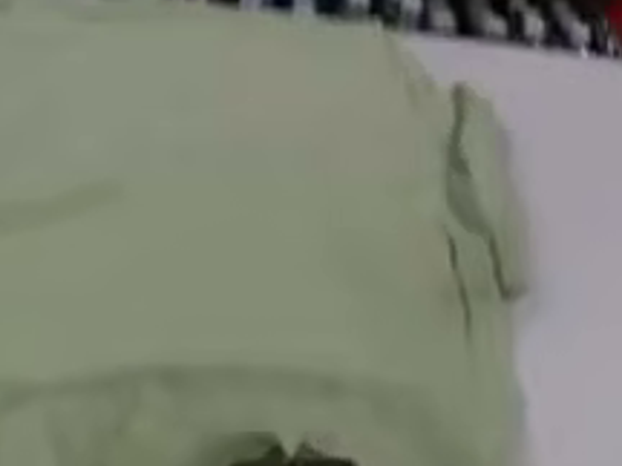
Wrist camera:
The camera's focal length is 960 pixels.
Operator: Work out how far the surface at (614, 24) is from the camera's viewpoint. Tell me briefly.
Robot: About 151.9 cm from the camera.
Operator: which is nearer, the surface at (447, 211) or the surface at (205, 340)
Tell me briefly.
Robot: The surface at (205, 340), I think.
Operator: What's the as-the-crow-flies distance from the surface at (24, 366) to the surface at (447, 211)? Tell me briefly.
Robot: About 21.4 cm.
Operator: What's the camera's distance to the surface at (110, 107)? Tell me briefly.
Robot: Roughly 49.7 cm.
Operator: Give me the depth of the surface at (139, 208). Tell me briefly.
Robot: Close to 41.2 cm.
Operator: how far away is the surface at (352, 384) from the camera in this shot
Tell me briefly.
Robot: About 32.1 cm.
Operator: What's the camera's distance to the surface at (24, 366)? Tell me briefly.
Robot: Approximately 30.8 cm.
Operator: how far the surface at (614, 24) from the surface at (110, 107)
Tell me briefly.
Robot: It's about 120.1 cm.
